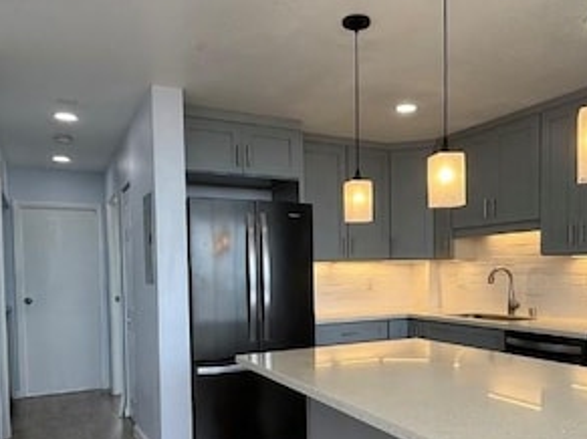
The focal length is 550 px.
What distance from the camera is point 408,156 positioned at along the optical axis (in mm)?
5149

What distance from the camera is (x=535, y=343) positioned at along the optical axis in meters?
3.44

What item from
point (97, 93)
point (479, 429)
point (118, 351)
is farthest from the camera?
point (118, 351)

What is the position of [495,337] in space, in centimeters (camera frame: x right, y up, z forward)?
(149, -87, 384)

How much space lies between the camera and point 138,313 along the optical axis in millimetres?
4399

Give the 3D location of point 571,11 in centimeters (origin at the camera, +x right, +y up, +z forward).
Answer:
(127, 93, 254)

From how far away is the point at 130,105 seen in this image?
13.3 ft

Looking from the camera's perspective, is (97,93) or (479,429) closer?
(479,429)

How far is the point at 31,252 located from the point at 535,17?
524 cm

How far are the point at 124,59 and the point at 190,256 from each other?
1.25 meters

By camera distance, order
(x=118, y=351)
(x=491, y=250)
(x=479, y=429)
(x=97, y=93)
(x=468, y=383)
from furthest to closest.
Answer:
(x=118, y=351)
(x=491, y=250)
(x=97, y=93)
(x=468, y=383)
(x=479, y=429)

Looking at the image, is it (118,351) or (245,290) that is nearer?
(245,290)

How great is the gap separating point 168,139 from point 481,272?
2881 millimetres

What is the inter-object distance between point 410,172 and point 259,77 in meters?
2.14

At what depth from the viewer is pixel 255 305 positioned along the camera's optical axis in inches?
154

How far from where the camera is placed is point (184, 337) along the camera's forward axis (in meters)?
3.62

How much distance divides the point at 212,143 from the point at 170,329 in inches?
54.1

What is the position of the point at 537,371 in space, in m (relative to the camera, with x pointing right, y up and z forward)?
(0.98, -0.61, 2.07)

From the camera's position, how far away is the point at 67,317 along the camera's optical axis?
19.9 feet

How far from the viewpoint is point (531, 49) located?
2985mm

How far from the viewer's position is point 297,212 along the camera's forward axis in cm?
409

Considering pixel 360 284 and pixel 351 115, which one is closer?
pixel 351 115

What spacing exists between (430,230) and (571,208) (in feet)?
4.97
